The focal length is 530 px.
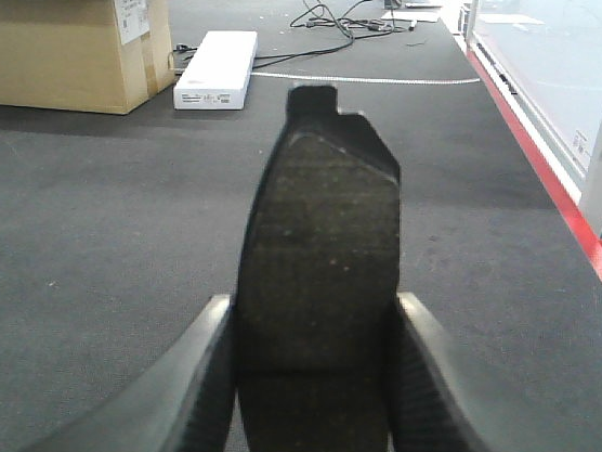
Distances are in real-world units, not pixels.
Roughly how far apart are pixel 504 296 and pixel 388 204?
1.677 ft

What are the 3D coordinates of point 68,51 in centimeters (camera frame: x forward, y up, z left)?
(101.4, 33.0, 43.8)

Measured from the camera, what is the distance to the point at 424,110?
3.614ft

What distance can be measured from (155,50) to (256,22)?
0.896 metres

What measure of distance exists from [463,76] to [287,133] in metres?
1.324

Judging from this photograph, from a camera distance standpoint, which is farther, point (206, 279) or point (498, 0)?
point (498, 0)

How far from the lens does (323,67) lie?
4.591 ft

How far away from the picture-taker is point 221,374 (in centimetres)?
10.5

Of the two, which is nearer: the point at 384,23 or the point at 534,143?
the point at 534,143

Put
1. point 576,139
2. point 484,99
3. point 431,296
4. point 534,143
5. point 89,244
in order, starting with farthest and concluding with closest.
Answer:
point 484,99
point 534,143
point 576,139
point 89,244
point 431,296

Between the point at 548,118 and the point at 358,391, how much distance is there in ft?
3.193

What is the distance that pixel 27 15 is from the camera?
988 mm

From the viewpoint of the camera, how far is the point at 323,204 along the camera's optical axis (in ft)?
0.374

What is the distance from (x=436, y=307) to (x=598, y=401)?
6.43 inches

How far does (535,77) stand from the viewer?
3.458 ft

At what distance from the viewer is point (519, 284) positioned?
1.960 ft

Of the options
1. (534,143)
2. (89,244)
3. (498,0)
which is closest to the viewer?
(89,244)

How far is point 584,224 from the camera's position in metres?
0.710

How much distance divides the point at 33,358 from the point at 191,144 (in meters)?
0.512

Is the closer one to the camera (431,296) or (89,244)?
(431,296)

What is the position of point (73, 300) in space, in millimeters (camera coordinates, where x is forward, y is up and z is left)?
(574, -78, 238)

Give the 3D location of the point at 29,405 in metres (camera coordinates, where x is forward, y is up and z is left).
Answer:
(0.458, -0.148, 0.224)

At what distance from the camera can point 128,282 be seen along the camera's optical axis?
0.600 metres
